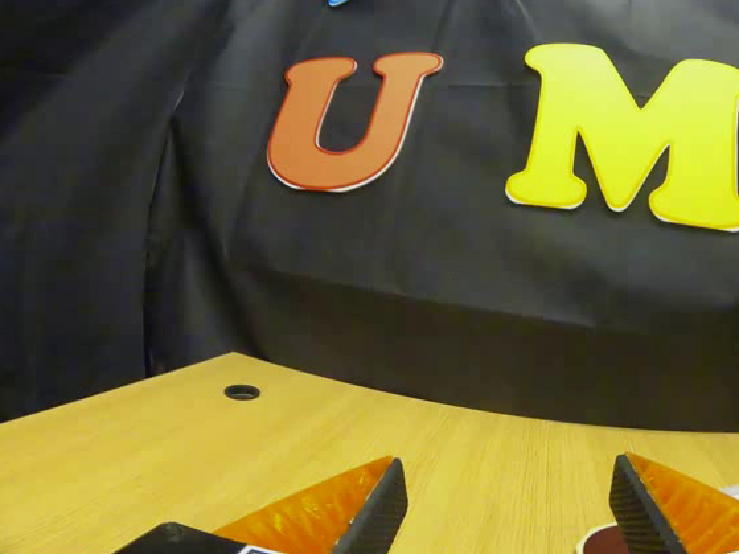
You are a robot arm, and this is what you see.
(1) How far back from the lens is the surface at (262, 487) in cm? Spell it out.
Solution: thirty-four centimetres
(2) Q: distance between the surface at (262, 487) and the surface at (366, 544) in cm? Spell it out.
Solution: twenty-nine centimetres
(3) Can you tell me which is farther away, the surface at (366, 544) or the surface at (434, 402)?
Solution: the surface at (434, 402)
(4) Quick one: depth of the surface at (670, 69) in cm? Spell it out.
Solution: forty-five centimetres
